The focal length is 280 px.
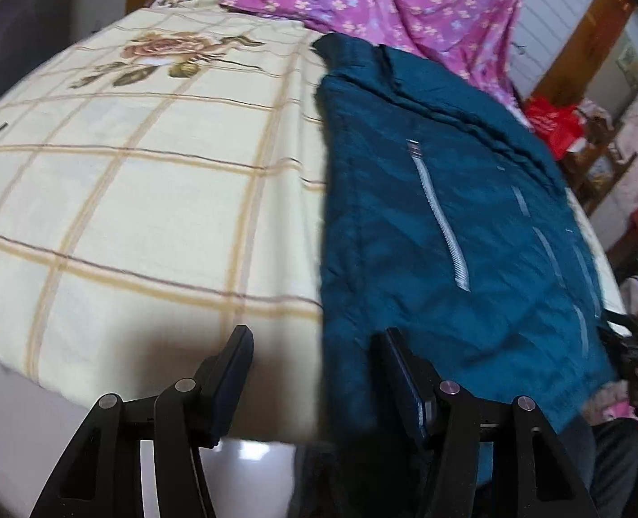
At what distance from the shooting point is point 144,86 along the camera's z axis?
0.726 ft

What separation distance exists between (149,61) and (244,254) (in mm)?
354

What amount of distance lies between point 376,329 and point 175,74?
0.347 meters

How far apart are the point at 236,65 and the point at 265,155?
0.210m

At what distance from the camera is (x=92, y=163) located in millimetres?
150

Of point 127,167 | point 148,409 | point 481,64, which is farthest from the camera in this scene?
point 481,64

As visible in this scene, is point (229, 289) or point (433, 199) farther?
point (433, 199)

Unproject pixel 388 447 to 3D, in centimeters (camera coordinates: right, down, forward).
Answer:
(2.8, 7.5, 9.0)

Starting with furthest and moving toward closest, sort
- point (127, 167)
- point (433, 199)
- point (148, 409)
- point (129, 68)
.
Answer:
point (129, 68) > point (433, 199) > point (127, 167) > point (148, 409)

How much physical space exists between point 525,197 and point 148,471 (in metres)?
0.452

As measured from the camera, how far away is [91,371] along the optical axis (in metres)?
0.090

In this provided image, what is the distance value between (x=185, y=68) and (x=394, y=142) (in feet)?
0.902

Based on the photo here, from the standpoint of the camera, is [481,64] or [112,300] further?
[481,64]

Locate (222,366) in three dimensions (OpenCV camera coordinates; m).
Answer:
(-0.032, 0.036, 0.083)

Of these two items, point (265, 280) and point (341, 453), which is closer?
point (341, 453)

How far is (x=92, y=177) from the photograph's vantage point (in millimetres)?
144

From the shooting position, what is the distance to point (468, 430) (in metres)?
0.054

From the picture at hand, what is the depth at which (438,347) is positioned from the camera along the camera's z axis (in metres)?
0.124

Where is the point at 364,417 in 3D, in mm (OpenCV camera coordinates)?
(19, 64, 98)

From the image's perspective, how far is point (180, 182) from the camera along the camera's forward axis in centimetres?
16.2

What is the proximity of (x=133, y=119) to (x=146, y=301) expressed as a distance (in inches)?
7.24

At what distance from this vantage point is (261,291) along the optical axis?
0.139 m

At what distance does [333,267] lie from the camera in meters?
0.145
